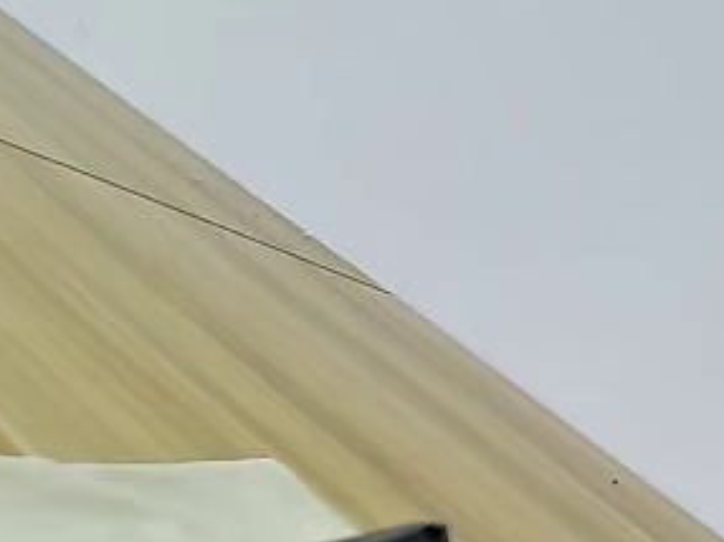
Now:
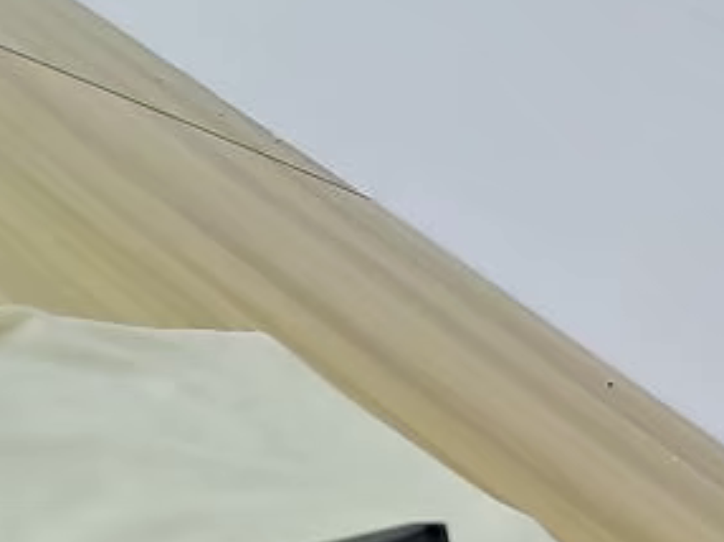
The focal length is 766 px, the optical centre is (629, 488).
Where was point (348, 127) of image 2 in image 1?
[371, 230]
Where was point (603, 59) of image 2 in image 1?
[618, 178]
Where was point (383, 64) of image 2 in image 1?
[408, 173]
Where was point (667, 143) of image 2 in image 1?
[676, 258]
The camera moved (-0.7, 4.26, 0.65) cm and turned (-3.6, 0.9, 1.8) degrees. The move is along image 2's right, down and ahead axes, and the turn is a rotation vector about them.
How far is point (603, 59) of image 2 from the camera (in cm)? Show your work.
In image 1: (618, 178)
Lens distortion: small
Corrected for the turn = (618, 178) rotated by (3.6, -0.9, -1.8) degrees = (595, 121)
Parallax in y = 121 - 59 = 62 px
Pixels from centre = 121 - 488 = -367 px
Depth = (focal length * move down - pixels from centre * move ahead) / parallax = (766 * 4.26 - (-367) * 0.65) / 62 = (3263.16 - (-238.55)) / 62 = 3501.71 / 62 = 56.5 cm
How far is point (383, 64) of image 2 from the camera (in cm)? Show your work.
In image 1: (408, 173)
Lens distortion: small
Corrected for the turn = (408, 173) rotated by (3.6, -0.9, -1.8) degrees = (378, 121)
Parallax in y = 121 - 64 = 57 px
Pixels from centre = 121 - 488 = -367 px
Depth = (focal length * move down - pixels from centre * move ahead) / parallax = (766 * 4.26 - (-367) * 0.65) / 57 = (3263.16 - (-238.55)) / 57 = 3501.71 / 57 = 61.4 cm
